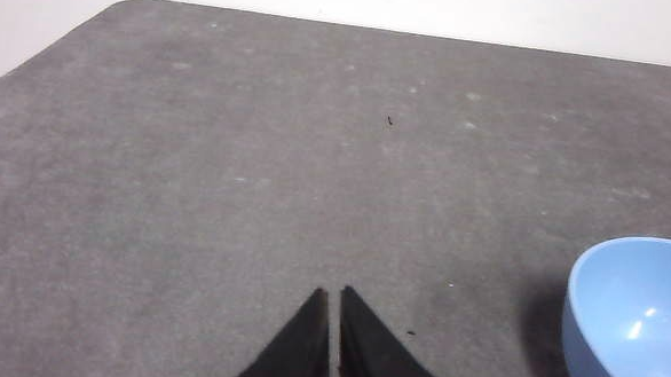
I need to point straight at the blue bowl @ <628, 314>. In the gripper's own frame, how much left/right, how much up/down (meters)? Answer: 0.153 m right, then 0.092 m down.
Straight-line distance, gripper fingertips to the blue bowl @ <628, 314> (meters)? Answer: About 0.219 m.
